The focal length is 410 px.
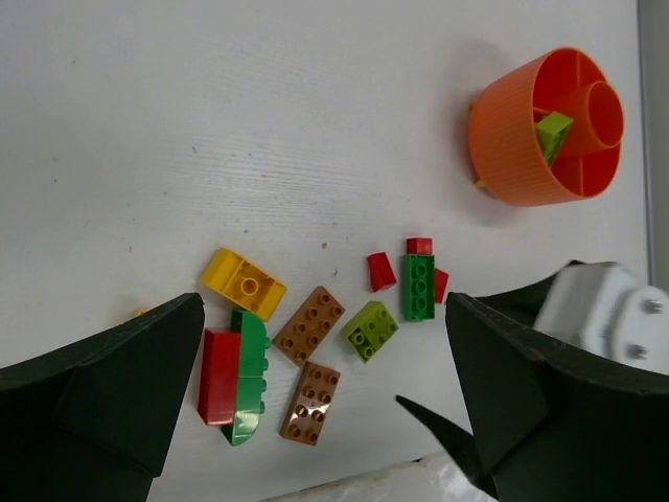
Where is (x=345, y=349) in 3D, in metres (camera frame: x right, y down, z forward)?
(0.007, 0.083, 0.367)

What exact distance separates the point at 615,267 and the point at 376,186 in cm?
25.2

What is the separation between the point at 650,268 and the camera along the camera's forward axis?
2.212ft

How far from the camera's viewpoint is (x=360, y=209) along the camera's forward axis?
1.250 ft

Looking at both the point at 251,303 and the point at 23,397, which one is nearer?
the point at 23,397

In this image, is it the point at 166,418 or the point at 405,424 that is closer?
the point at 166,418

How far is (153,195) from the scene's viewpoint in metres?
0.295

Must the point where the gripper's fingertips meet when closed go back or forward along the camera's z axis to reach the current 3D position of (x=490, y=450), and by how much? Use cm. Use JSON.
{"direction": "back", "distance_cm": 4.2}

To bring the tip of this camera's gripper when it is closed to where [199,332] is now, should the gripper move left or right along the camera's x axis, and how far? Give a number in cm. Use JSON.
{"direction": "left", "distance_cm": 4.5}

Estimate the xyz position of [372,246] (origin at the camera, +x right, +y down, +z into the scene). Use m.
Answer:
(0.033, -0.010, 0.386)

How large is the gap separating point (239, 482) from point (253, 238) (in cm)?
19.1

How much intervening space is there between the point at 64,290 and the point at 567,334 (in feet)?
0.953

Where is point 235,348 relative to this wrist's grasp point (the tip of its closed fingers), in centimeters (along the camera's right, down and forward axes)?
(-6.6, 4.9, 14.0)

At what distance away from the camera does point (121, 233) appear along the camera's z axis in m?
0.284

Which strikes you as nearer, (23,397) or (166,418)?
(23,397)

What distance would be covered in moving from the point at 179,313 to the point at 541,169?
35.6 cm

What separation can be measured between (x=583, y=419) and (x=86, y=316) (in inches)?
11.55

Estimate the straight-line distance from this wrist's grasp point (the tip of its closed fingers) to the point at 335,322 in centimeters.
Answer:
20.6

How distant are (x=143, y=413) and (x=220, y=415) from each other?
190 mm

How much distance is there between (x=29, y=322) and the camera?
257mm

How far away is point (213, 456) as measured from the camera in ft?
1.009

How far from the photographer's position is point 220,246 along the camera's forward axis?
317mm

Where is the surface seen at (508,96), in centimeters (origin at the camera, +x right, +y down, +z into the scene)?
(16.3, -15.3, 38.8)

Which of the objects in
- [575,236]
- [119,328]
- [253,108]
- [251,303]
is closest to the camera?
[119,328]

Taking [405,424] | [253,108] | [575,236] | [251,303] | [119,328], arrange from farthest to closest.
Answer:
[575,236] > [405,424] > [253,108] > [251,303] > [119,328]

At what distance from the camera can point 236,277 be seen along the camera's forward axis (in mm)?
310

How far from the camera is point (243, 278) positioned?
0.308 meters
